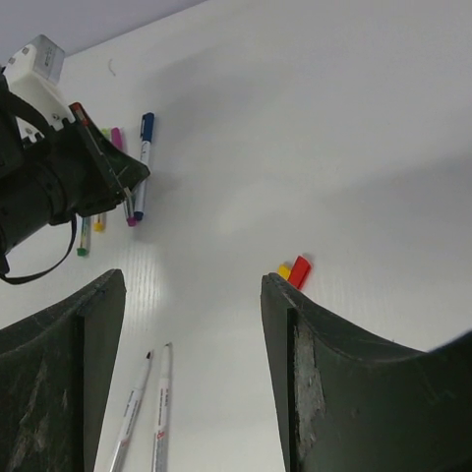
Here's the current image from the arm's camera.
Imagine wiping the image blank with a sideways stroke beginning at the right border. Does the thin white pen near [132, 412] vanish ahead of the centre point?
No
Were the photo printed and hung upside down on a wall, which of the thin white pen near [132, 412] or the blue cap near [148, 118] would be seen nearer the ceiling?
The thin white pen
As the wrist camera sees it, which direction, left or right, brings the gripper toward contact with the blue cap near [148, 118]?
Left
